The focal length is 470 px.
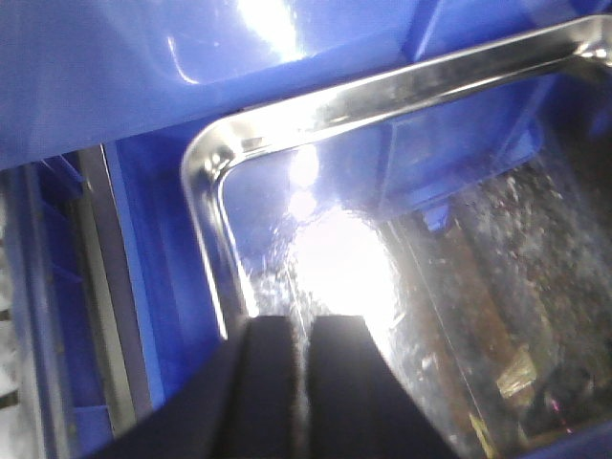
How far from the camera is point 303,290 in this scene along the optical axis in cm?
25.0

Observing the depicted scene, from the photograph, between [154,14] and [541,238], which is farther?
[541,238]

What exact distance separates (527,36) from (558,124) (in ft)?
0.178

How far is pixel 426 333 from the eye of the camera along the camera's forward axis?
233mm

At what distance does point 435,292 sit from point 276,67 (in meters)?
0.141

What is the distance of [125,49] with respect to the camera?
0.207 metres

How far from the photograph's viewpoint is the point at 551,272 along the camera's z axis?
236 millimetres

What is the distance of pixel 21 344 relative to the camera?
9.89 inches

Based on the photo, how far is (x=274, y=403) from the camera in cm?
8.0

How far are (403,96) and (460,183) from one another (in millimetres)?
60

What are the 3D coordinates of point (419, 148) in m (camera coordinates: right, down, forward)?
(0.074, -0.034, 0.279)

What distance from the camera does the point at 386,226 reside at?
10.33 inches

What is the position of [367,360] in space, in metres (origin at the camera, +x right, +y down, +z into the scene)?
(0.014, 0.029, 0.090)

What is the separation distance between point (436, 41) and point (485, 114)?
53mm

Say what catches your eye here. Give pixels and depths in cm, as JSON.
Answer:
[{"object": "silver tray", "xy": [382, 94], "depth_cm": 27.3}]

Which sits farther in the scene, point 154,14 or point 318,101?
point 318,101

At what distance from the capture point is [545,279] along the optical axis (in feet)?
0.772
